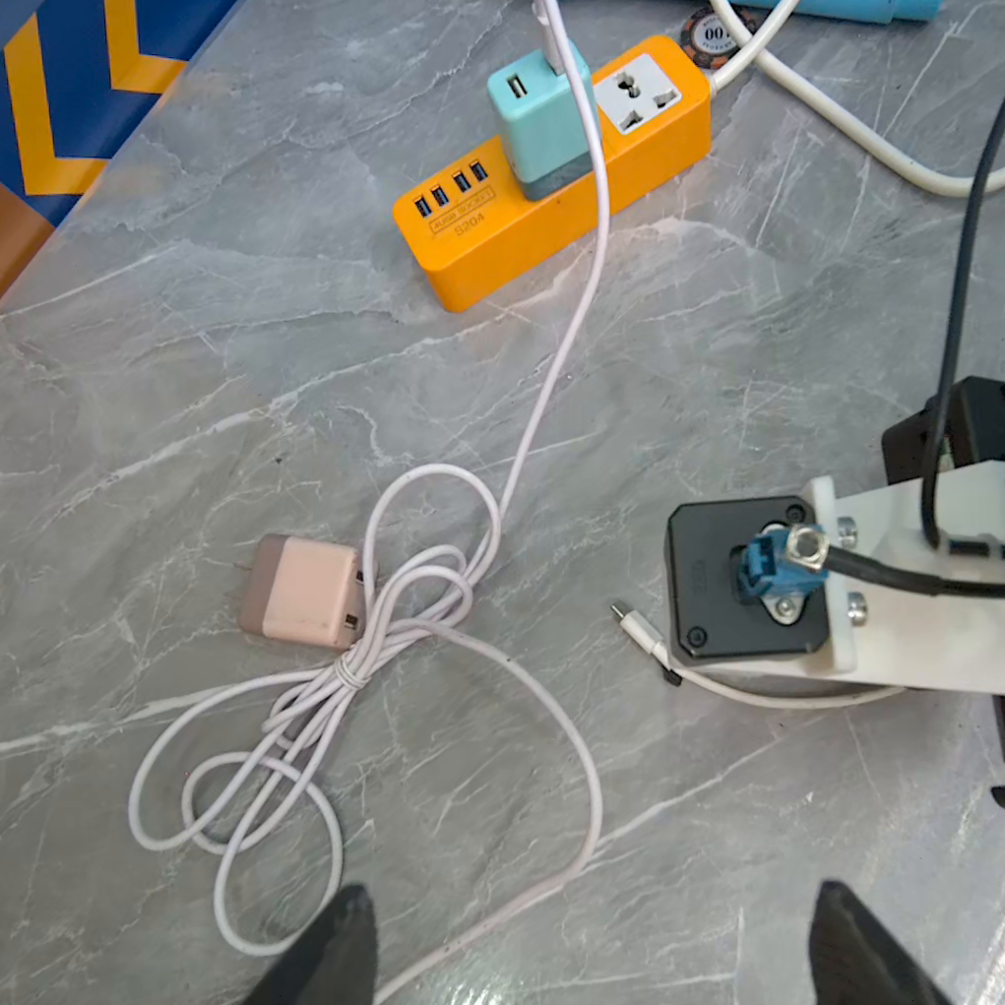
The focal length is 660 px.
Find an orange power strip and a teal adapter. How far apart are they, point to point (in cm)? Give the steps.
Orange power strip: pixel (469, 219), depth ≈ 31.2 cm
Teal adapter: pixel (540, 129), depth ≈ 27.6 cm
Difference across the image ≈ 4.2 cm
Depth difference = 31.2 − 27.6 = 3.6 cm
Straight-line distance = √(difference across the image² + depth difference²) = √(4.2² + 3.6²) = 5.5 cm
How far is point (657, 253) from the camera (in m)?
0.327
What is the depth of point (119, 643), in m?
0.314
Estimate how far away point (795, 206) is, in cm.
32.2
